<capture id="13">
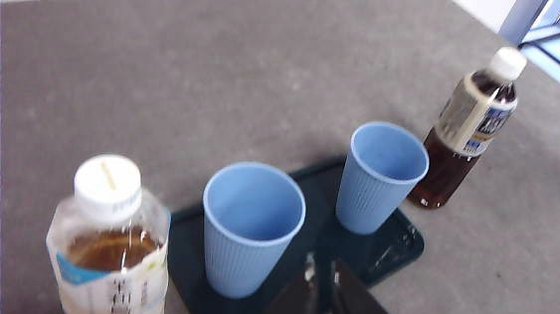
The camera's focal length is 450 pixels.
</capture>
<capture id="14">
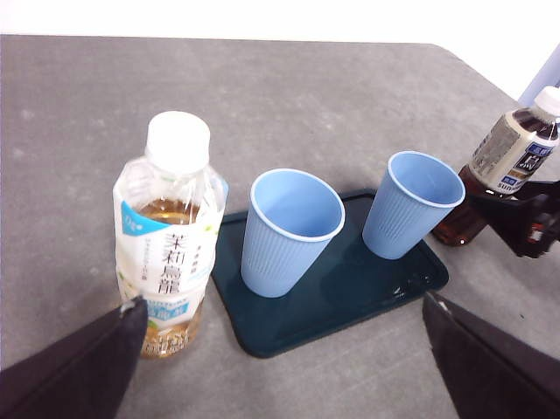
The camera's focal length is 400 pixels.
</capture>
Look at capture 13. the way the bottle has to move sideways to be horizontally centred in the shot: left.
